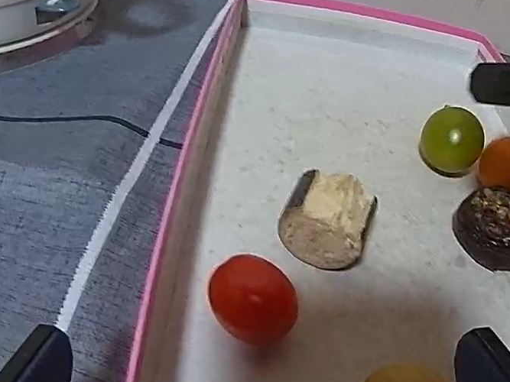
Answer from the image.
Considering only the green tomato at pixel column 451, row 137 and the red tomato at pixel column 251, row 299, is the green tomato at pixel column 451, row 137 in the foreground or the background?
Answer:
the background
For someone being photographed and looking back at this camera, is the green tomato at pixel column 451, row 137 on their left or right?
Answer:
left
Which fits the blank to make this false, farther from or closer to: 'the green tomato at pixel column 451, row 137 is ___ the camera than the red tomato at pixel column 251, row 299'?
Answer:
closer to
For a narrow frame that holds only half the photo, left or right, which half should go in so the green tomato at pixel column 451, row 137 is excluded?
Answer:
left
